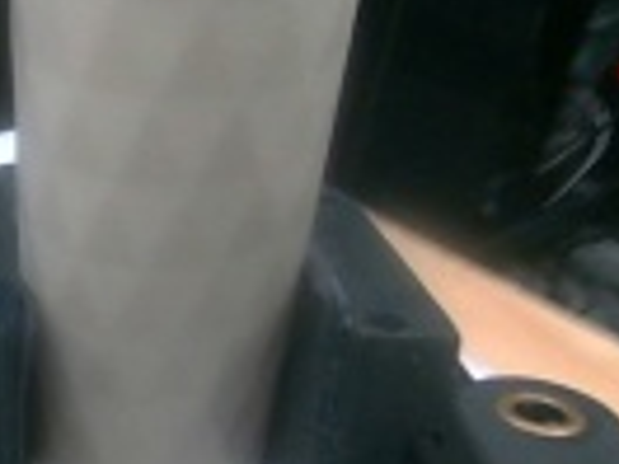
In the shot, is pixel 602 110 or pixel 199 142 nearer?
pixel 199 142

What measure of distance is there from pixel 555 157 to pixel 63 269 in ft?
6.045

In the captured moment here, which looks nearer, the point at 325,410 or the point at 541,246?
the point at 325,410

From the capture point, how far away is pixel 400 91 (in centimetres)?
148.2

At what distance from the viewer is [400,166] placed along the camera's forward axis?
1.549m

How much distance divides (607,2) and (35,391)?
6.060ft

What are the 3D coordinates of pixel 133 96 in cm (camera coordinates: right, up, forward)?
(-1.2, 0.9, 6.9)

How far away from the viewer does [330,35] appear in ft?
0.244

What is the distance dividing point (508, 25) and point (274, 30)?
1.482 m

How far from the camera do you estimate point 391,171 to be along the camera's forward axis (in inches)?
60.92

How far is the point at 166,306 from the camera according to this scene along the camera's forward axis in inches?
3.08

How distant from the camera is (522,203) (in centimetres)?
186.8

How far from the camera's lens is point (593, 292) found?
191.9cm

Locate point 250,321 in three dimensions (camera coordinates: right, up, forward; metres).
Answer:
(-0.005, -0.007, 0.083)

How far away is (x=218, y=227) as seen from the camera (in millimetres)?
76

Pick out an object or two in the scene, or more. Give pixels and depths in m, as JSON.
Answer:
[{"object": "brush", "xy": [166, 246], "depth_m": 0.076}]

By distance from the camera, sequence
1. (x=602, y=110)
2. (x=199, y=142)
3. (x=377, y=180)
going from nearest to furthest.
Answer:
(x=199, y=142) < (x=377, y=180) < (x=602, y=110)
